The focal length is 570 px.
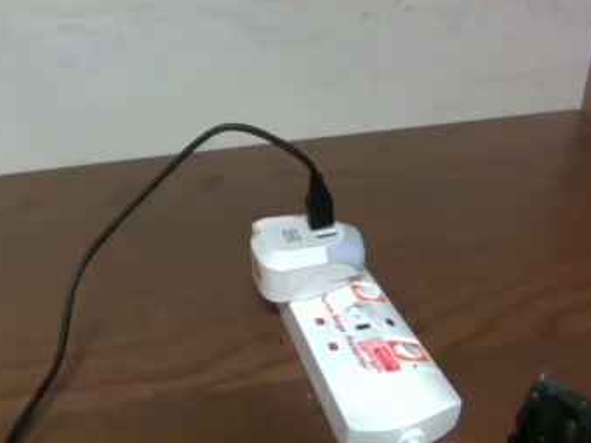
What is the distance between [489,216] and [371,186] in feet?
0.351

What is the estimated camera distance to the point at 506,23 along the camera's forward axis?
65.4 cm

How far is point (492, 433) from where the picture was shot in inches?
11.90

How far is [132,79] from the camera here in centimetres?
56.2

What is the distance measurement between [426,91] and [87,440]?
20.83 inches

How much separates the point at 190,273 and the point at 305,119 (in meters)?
0.281

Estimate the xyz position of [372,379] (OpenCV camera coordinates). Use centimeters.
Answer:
(3.9, 8.2, 29.6)

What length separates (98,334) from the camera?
0.358 m

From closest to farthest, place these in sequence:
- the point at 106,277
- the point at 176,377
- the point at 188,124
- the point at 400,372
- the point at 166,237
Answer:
the point at 400,372, the point at 176,377, the point at 106,277, the point at 166,237, the point at 188,124

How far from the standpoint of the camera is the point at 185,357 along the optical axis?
34.3cm

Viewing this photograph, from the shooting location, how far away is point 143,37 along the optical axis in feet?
1.794

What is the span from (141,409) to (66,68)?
1.228 ft

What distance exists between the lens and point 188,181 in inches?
22.06

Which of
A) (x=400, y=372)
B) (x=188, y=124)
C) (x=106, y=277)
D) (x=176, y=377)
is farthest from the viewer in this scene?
(x=188, y=124)

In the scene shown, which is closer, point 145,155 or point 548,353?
point 548,353

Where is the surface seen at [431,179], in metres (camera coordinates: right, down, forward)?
(0.129, -0.040, 0.566)

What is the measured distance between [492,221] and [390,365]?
234 millimetres

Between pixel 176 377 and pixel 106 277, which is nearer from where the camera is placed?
pixel 176 377

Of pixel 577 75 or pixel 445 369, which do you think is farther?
pixel 577 75

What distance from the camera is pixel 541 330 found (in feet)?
1.230

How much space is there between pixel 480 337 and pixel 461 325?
1.4cm

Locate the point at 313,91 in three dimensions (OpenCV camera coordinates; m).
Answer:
(0.018, -0.141, 0.626)

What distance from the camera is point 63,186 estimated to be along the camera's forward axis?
546 mm
